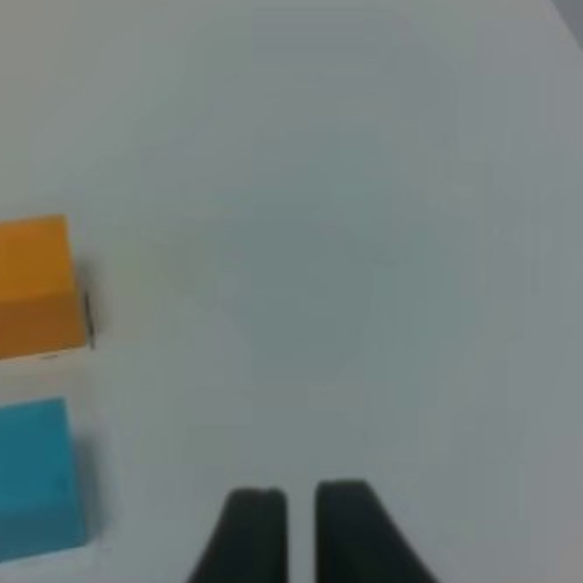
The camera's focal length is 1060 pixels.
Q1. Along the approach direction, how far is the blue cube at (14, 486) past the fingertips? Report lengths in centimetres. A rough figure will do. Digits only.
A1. 21

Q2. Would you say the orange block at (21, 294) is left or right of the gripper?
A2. left

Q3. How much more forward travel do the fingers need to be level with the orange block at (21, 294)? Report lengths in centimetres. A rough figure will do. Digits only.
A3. 28

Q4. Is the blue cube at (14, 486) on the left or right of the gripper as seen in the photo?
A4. left

